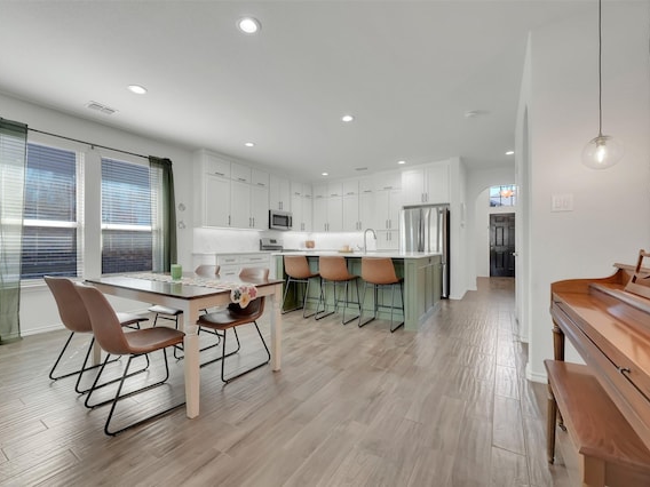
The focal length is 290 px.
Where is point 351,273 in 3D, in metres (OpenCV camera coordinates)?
(0.37, 0.42, 4.05)

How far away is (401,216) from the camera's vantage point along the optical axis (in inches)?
239

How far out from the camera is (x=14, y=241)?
311 cm

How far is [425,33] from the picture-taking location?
218 cm

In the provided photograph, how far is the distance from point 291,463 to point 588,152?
8.59 ft

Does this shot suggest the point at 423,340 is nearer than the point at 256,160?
Yes

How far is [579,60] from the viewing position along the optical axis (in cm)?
206

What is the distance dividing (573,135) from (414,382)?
212 cm

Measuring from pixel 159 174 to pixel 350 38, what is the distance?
3.56 meters

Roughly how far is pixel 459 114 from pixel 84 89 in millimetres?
4171

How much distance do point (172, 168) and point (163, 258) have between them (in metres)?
1.46

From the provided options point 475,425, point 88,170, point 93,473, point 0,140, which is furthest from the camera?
point 88,170

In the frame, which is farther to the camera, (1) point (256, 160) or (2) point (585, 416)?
(1) point (256, 160)

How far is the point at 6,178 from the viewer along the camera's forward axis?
306 centimetres

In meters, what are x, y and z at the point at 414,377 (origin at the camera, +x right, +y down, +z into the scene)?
(0.70, 1.05, 2.27)

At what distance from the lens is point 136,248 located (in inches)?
166

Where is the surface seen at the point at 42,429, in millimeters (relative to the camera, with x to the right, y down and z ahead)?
(-1608, 1059, 1627)

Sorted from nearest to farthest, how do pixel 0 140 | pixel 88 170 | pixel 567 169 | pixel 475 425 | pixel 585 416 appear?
1. pixel 585 416
2. pixel 475 425
3. pixel 567 169
4. pixel 0 140
5. pixel 88 170

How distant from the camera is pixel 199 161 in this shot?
4.87m

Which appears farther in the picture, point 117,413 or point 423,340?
point 423,340

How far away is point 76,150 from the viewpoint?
3614 mm

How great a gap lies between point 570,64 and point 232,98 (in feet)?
9.69

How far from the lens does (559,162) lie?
2118 millimetres
